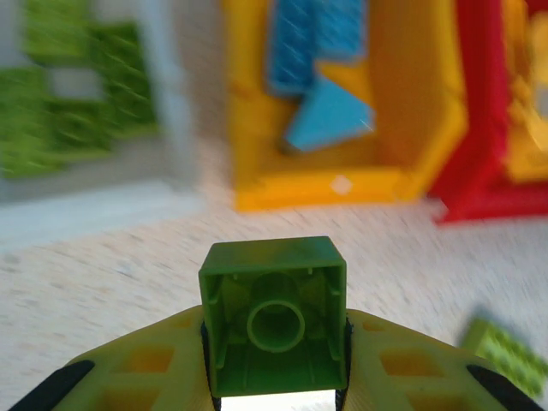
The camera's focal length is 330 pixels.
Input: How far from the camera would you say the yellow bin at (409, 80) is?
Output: about 7.9in
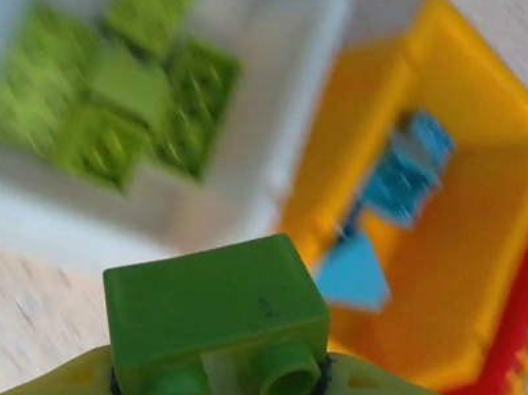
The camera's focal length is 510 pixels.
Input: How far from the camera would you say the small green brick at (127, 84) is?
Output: about 8.4in
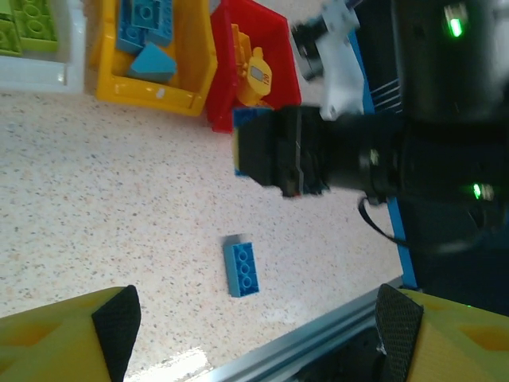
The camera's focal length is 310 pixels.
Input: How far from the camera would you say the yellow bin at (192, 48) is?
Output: about 15.0in
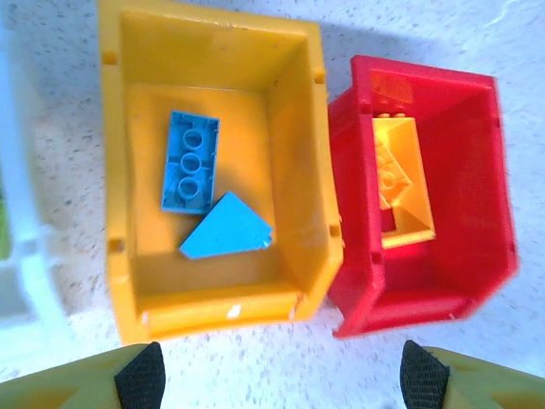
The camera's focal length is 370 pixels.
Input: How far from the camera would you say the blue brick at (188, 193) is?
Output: about 9.3in
